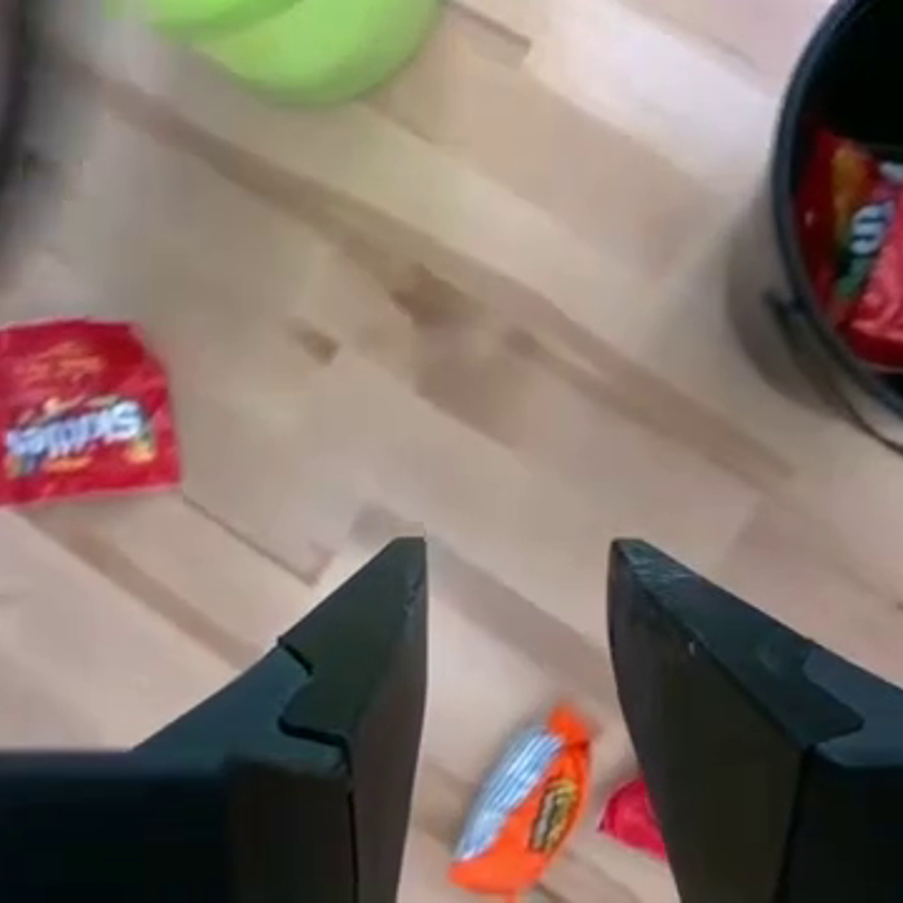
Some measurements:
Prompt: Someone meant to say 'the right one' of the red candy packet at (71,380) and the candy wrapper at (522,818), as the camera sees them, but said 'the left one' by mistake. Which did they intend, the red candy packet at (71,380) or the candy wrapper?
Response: the candy wrapper

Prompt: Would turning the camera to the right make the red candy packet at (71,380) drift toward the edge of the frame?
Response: yes

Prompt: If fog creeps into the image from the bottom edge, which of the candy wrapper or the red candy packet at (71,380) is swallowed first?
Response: the candy wrapper

